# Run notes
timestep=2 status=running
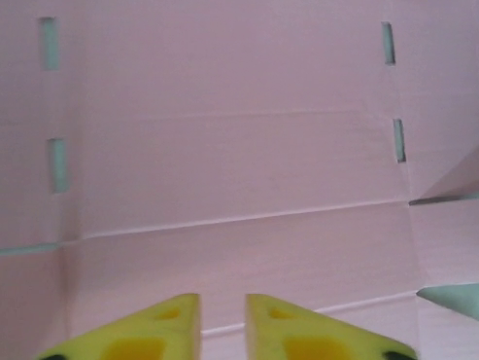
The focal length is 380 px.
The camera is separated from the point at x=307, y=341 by 72 millimeters.
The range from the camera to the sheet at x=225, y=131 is 154 millimeters.
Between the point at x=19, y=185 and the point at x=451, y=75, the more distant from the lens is the point at x=451, y=75.
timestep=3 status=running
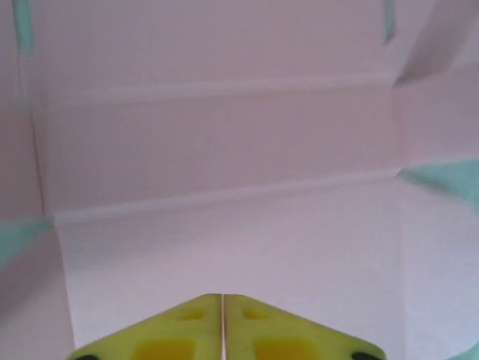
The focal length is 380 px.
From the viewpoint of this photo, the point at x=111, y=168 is 136 millimeters away.
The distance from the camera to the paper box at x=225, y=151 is 149 millimeters.
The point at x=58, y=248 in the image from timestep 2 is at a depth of 134 millimeters.
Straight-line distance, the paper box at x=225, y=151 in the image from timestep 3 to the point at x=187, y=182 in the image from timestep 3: 19 millimeters.
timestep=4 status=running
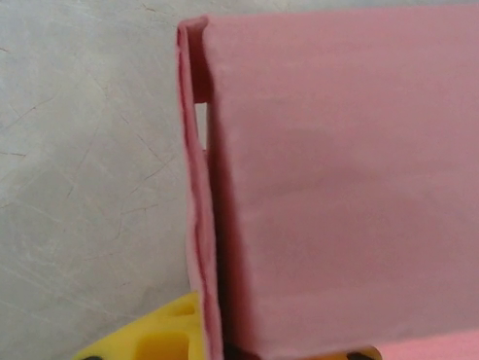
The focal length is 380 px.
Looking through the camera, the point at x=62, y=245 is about 129 millimeters away.
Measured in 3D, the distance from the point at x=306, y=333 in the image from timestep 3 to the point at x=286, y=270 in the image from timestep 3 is 90 millimeters.
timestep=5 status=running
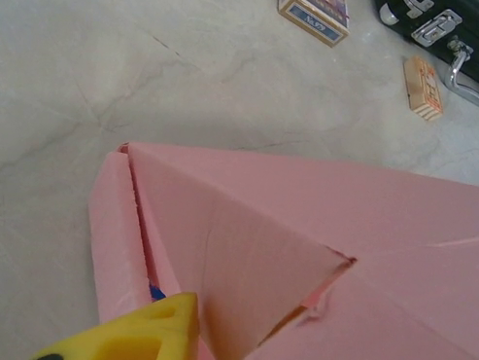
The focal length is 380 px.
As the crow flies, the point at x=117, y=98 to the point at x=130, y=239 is 89 millimeters.
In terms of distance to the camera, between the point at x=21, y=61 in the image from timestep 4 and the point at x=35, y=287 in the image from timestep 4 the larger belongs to the point at x=21, y=61 in the image from timestep 4.
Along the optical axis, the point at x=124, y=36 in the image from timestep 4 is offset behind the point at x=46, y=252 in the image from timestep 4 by 29 millimeters.
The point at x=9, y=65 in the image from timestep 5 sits 159 millimeters from the camera.
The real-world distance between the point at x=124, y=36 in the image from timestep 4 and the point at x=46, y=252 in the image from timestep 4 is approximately 92 millimeters.
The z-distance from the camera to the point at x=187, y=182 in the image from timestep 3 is 145 millimeters.
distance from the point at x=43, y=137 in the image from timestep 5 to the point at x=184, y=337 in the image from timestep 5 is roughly 123 millimeters
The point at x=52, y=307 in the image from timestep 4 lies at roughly 123 millimeters from the camera.
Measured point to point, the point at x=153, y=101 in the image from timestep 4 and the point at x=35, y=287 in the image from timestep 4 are 79 millimeters apart.
